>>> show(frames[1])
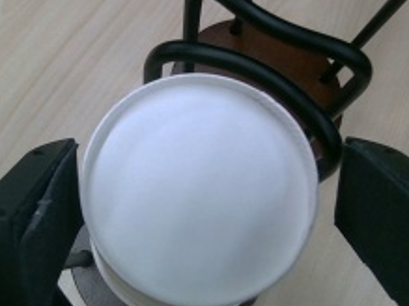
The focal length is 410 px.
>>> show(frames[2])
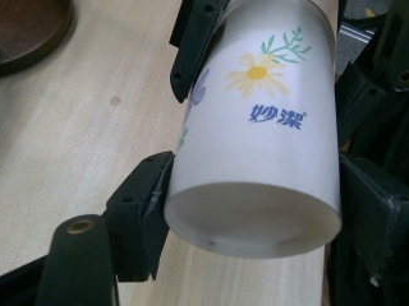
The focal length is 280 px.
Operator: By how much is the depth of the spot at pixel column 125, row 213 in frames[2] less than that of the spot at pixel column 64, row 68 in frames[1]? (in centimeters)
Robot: 18.5
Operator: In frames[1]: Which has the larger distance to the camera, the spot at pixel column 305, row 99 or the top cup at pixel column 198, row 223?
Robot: spot at pixel column 305, row 99
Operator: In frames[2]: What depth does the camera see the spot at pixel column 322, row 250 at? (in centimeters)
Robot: 16.9
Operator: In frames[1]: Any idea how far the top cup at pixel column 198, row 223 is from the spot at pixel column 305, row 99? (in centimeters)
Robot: 4.8
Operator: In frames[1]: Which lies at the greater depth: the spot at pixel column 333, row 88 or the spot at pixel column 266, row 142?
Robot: spot at pixel column 333, row 88
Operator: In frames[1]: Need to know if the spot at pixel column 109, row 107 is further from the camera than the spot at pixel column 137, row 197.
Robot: yes
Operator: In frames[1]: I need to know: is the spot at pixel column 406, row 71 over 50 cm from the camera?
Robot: no
